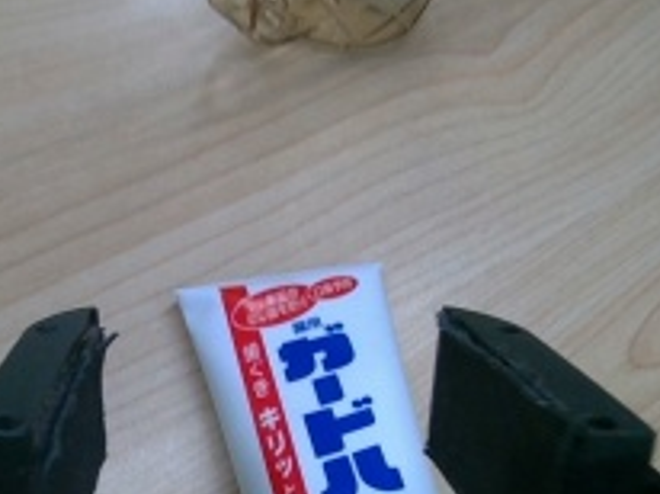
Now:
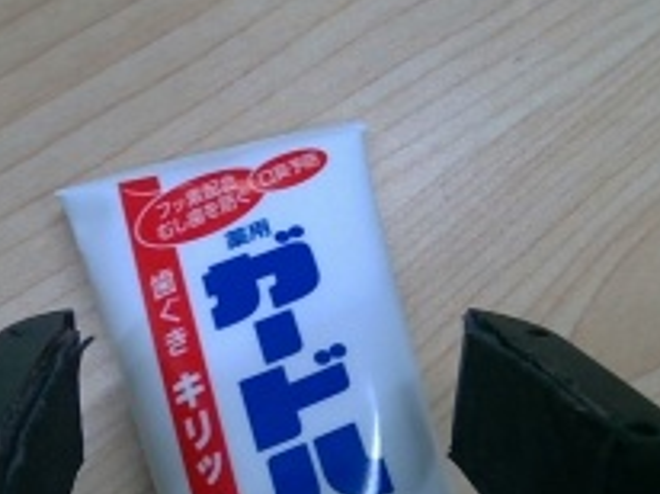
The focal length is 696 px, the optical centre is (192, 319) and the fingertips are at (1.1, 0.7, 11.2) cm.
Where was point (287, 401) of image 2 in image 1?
[335, 429]
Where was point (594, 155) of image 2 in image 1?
[535, 297]
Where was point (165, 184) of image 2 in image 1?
[250, 290]
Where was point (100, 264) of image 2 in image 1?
[205, 339]
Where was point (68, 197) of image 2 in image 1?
[183, 295]
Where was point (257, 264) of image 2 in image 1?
[313, 344]
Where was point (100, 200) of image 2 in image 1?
[206, 298]
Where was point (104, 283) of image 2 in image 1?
[208, 351]
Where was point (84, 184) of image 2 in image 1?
[194, 287]
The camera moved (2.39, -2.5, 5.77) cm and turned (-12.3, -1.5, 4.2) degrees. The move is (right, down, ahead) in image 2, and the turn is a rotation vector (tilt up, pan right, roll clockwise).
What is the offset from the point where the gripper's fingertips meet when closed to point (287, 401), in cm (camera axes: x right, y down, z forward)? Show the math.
In image 1: (335, 429)
Lens distortion: small
With the camera's turn undone = (335, 429) rotated by (12.3, 1.5, -4.2) degrees = (355, 268)
Parallax in y = 268 - 401 = -133 px
Pixels from centre = 268 - 319 = -51 px
Depth = (focal length * move down - pixels from centre * move ahead) / parallax = (696 * (-2.5) - (-51) * 5.77) / (-133) = (-1740 - (-294.27)) / (-133) = -1445.73 / (-133) = 10.9 cm
Right of the camera = (x - centre x) * depth / focal length = (287 - 192) * 10.9 / 696 = 1.5 cm
Down from the camera = (y - centre y) * depth / focal length = (401 - 319) * 10.9 / 696 = 1.3 cm
Offset = (right, down, depth) - fingertips = (1.5, 1.3, 10.9) - (1.1, 0.7, 11.2) = (0.4, 0.6, -0.3) cm
Between the fingers? yes
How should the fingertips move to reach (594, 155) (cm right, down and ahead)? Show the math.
In image 1: (535, 297)
Lens distortion: small
With the camera's turn undone = (535, 297) rotated by (12.3, 1.5, -4.2) degrees = (562, 115)
Parallax in y = 115 - 155 = -40 px
Pixels from centre = 115 - 319 = -204 px
Depth = (focal length * move down - pixels from centre * move ahead) / parallax = (696 * (-2.5) - (-204) * 5.77) / (-40) = (-1740 - (-1177.08)) / (-40) = -562.92 / (-40) = 14.1 cm
Right of the camera = (x - centre x) * depth / focal length = (594 - 192) * 14.1 / 696 = 8.1 cm
Down from the camera = (y - centre y) * depth / focal length = (155 - 319) * 14.1 / 696 = -3.3 cm
Offset = (right, down, depth) - fingertips = (8.1, -3.3, 14.1) - (1.1, 0.7, 11.2) = (7.0, -4.0, 2.9) cm
Between the fingers? no
